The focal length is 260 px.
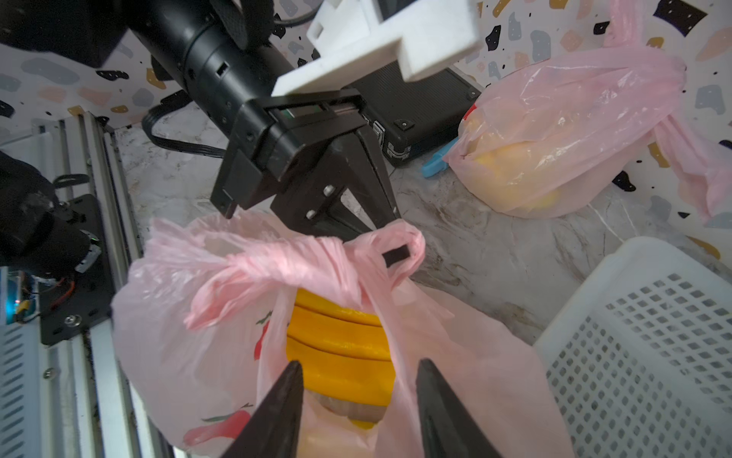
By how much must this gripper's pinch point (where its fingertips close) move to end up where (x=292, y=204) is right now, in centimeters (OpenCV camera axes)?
(-4.0, -6.3, 5.5)

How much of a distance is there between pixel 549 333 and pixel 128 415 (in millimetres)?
416

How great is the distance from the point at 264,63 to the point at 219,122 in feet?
0.136

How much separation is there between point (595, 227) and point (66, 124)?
92.7 cm

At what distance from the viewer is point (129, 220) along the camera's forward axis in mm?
377

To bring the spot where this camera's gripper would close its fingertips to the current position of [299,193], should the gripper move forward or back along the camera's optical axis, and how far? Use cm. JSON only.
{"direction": "forward", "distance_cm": 5.0}

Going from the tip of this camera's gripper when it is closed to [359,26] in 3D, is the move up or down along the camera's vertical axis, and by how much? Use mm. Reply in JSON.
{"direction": "up", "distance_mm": 130}

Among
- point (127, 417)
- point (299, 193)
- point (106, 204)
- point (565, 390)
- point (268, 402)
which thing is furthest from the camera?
point (106, 204)

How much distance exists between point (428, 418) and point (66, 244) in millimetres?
442

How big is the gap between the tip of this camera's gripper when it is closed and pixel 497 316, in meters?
0.295

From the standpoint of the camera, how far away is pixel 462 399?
141mm

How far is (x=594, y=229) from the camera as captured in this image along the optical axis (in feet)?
1.303

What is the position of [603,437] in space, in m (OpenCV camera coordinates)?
(0.252, 0.203, 0.264)

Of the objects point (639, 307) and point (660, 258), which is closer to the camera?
point (660, 258)

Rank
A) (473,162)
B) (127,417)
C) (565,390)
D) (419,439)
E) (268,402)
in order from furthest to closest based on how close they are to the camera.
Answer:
(473,162) → (565,390) → (127,417) → (419,439) → (268,402)

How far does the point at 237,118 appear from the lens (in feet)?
0.349

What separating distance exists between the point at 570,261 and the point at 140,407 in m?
0.560

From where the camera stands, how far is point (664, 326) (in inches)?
11.12

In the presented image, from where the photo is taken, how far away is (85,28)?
0.118 meters

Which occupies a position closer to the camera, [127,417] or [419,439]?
[419,439]

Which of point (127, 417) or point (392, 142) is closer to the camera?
point (127, 417)

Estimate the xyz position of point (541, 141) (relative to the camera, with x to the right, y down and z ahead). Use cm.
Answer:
(22.5, -9.9, 31.7)

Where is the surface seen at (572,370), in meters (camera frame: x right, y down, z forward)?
(0.244, 0.153, 0.294)

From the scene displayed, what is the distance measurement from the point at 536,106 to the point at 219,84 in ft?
1.175

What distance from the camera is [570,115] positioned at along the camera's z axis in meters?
0.307

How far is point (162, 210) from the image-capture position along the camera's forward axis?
15.25 inches

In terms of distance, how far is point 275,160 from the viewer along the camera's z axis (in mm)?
111
